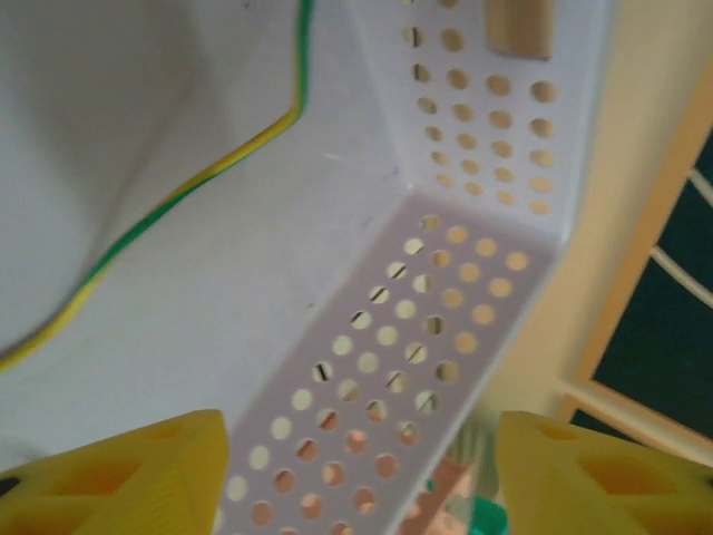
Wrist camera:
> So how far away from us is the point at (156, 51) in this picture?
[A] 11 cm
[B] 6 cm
[A]
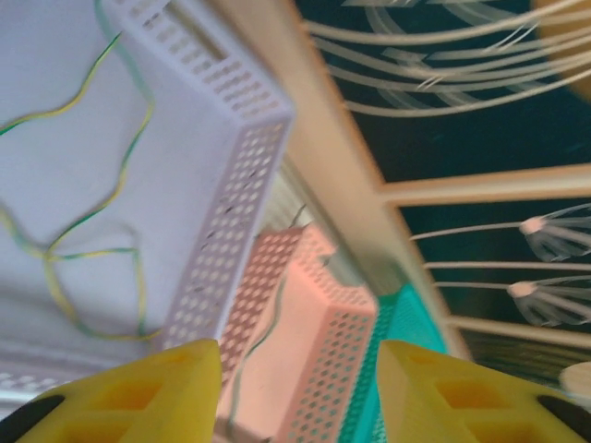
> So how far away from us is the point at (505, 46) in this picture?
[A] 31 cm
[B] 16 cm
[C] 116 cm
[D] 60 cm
[A]
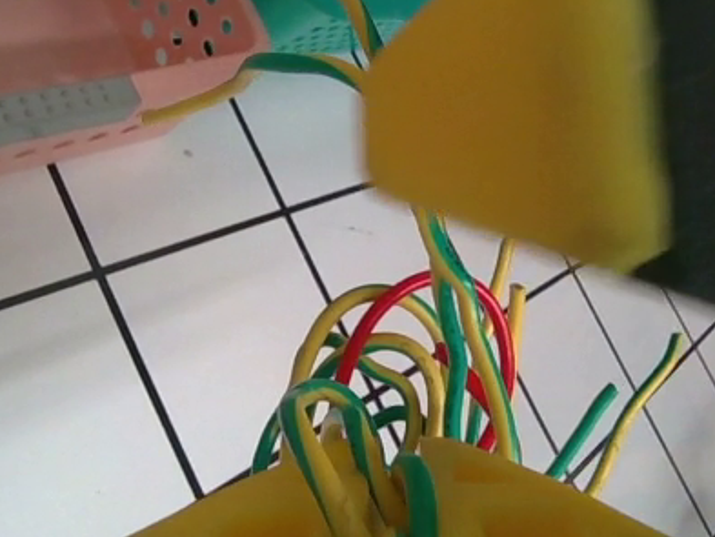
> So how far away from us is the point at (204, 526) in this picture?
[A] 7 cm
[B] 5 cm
[A]
